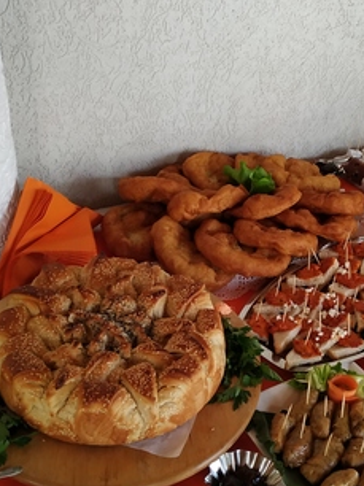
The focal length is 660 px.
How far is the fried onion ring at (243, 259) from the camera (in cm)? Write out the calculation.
Edge pixels: (195, 230), (281, 274)
Actual size ~ 16.1 cm
Apparent size = sqrt((281 - 195)**2 + (274 - 230)**2) = 97 px
Distance = focal length * actual size / apparent size = 660 * 16.1 / 97 = 109.5 cm
